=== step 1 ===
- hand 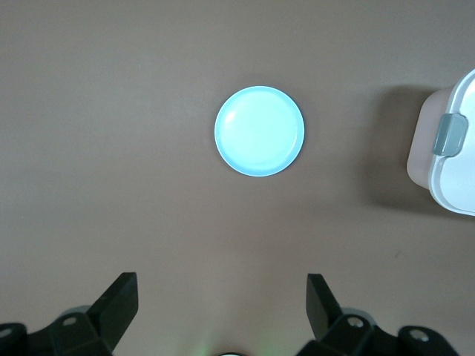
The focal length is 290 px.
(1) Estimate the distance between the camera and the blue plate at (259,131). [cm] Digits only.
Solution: 60.7
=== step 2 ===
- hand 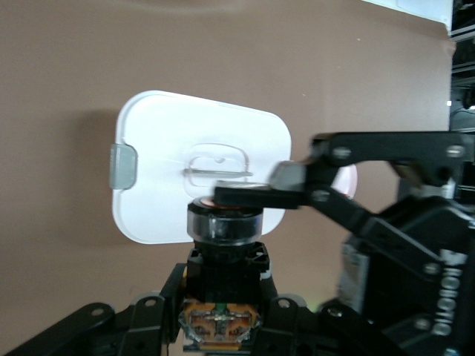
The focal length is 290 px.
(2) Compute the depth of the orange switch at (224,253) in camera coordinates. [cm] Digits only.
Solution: 13.1
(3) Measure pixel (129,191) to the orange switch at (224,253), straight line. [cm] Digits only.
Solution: 32.7
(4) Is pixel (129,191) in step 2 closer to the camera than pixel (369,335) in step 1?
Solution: nope
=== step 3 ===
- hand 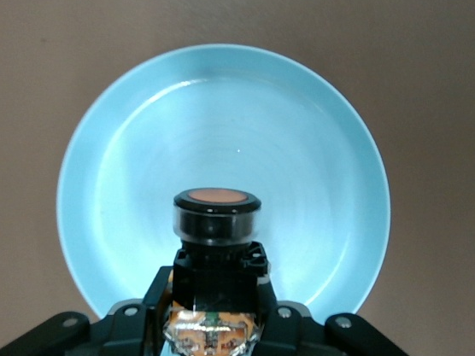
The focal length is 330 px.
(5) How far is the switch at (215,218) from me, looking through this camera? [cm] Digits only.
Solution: 12.0
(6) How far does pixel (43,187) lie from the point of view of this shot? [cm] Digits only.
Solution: 20.8
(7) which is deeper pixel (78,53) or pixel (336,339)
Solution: pixel (78,53)
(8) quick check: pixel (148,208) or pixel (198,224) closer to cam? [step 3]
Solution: pixel (198,224)
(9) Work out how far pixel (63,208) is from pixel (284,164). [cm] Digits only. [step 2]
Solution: 49.6
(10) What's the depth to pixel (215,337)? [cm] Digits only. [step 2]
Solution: 13.0
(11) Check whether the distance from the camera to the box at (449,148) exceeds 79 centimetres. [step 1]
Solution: nope
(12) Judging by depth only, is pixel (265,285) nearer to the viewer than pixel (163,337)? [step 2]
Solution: nope
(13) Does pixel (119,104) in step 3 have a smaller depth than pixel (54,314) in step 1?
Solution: yep
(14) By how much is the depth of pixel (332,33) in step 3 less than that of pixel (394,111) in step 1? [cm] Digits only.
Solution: 39.2
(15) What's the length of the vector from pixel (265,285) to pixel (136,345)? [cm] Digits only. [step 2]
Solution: 6.4
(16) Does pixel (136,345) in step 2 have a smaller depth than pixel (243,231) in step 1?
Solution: yep
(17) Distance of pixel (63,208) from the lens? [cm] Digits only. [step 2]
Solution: 51.0
